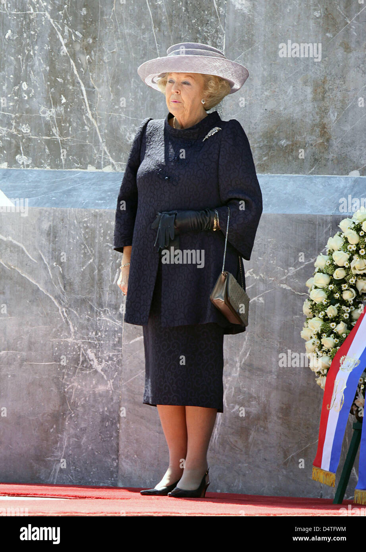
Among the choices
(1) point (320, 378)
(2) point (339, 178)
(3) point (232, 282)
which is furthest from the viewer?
(2) point (339, 178)

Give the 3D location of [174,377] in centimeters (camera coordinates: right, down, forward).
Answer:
(-4, 45, 694)

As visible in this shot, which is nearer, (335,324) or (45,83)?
(335,324)

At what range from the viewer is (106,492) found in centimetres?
751

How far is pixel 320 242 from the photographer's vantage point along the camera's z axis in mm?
9187

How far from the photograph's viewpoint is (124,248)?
7617 millimetres

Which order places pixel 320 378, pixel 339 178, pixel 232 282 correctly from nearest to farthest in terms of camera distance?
pixel 232 282, pixel 320 378, pixel 339 178

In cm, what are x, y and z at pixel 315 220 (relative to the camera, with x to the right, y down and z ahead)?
(79, -33, 920)

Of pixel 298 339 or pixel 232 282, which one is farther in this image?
pixel 298 339

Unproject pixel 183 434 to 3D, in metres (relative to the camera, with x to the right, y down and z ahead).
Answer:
(0.00, 0.72, 7.12)

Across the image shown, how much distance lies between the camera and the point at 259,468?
8.96m

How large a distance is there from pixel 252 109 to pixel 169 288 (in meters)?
2.83

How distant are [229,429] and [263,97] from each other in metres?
2.10

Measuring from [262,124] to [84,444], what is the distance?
226cm

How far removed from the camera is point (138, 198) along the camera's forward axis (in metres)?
7.40

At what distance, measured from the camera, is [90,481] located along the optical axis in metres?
9.09

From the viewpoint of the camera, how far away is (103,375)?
9195 mm

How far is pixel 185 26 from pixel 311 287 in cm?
241

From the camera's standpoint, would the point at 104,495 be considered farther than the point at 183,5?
No

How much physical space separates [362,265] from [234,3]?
277 centimetres

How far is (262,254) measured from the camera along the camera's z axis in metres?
9.22

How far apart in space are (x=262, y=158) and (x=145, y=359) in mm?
2602

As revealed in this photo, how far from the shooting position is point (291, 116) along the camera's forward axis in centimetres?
962
